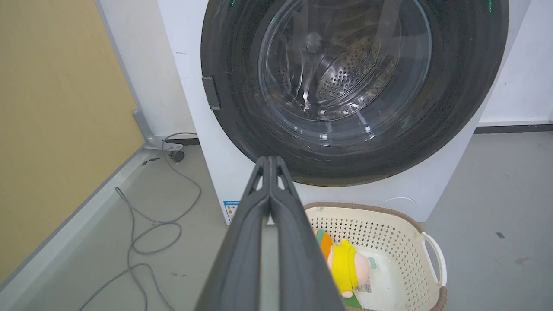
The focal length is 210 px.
Pick the farther one: the spot at (408, 74) or the spot at (170, 71).
A. the spot at (170, 71) B. the spot at (408, 74)
=> A
Tell me how much more distant the spot at (194, 211) is than the spot at (412, 150).
A. 0.632 meters B. 0.360 meters C. 0.205 meters D. 0.117 meters
=> B
Depth check: is the spot at (500, 94) in front of the spot at (303, 120) from the camera's point of view?
A. Yes B. No
=> B
From the camera, how far is the spot at (337, 195)?
A. 0.568 meters B. 0.261 meters
=> A
distance the spot at (303, 120) and the spot at (412, 150)
A. 0.126 meters B. 0.425 meters C. 0.782 meters D. 0.232 meters
=> D
